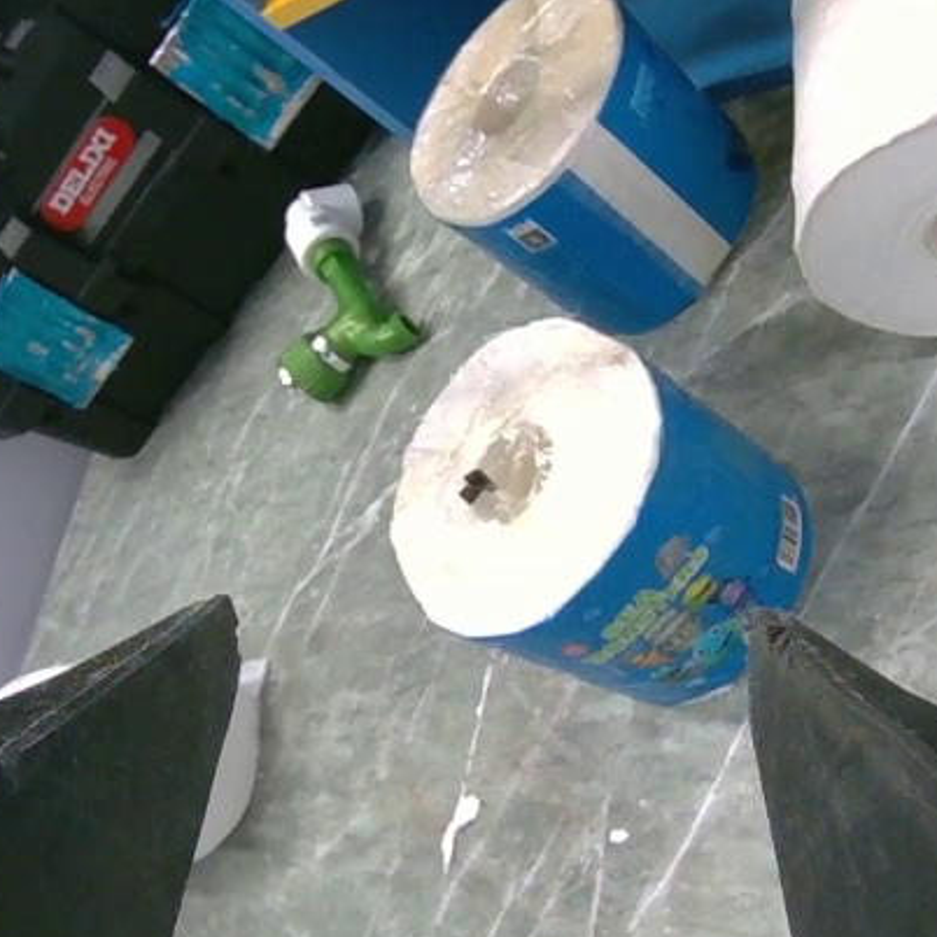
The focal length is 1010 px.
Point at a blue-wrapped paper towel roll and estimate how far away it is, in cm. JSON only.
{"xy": [597, 525], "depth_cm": 29.3}
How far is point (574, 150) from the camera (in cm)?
36.4
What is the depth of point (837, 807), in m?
0.102
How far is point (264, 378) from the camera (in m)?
0.673
